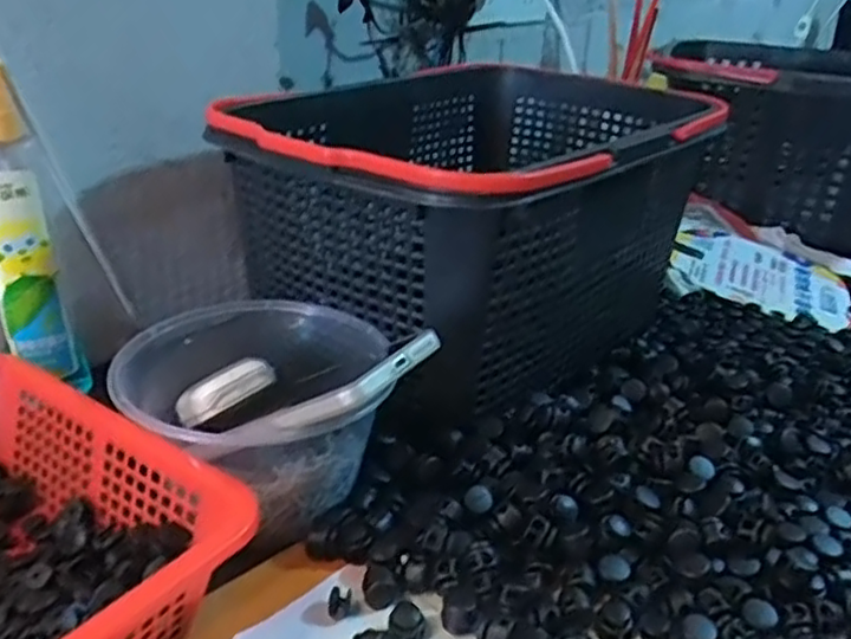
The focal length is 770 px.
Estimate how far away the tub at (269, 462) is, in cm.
43.3
